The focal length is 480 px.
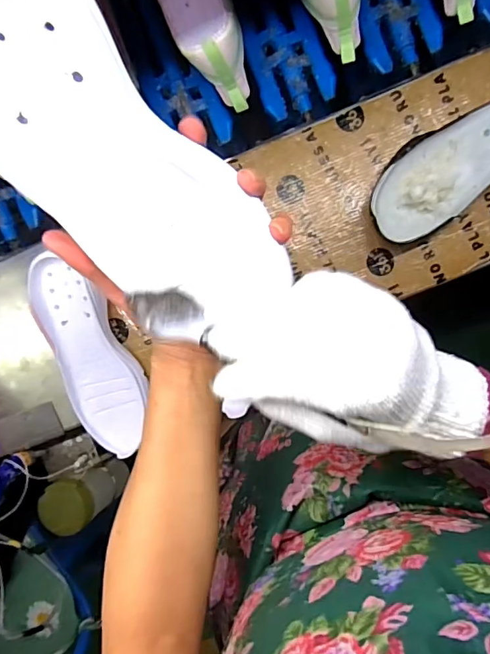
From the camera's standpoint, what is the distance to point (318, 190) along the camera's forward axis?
57.9 centimetres

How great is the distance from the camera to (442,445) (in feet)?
0.87

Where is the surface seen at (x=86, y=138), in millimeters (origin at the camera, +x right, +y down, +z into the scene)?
(-78, -94, 250)

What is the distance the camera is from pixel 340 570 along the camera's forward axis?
0.841 ft

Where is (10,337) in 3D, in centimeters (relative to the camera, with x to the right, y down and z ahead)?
(-30.1, 1.5, 65.0)

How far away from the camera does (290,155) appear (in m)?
0.58

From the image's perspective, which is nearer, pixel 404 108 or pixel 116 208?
pixel 116 208

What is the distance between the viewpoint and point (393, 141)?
56.0 cm

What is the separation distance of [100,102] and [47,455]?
1.979 ft

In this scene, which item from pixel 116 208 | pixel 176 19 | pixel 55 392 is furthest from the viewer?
pixel 55 392

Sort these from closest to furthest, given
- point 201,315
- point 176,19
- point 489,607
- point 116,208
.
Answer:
point 489,607 < point 116,208 < point 201,315 < point 176,19

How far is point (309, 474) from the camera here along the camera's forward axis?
1.251 ft

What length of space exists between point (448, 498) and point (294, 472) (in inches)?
4.80

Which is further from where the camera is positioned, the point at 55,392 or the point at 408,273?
the point at 55,392

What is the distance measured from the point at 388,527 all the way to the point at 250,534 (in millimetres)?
151

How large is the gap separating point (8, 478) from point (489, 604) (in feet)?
1.93

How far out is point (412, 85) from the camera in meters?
0.55

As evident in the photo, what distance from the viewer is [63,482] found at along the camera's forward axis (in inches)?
26.14

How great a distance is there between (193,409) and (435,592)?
0.20 meters

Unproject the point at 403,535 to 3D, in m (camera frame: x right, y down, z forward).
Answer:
(0.093, 0.120, 0.270)

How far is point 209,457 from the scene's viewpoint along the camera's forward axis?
355 mm

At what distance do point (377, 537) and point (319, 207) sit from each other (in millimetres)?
405

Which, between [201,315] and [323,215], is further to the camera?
[323,215]
